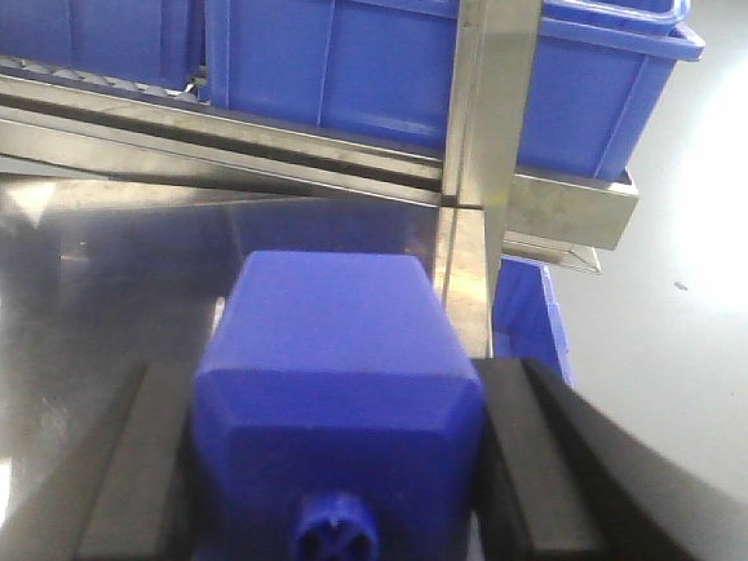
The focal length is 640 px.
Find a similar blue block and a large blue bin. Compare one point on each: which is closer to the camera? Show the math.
Similar blue block: at (339, 396), depth ≈ 9.1 cm
Large blue bin: at (111, 8), depth ≈ 68.9 cm
Compare the depths: 9.1 < 68.9
Closer to the camera: similar blue block
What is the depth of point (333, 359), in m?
0.096
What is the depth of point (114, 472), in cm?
8.7
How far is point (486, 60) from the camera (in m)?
0.557
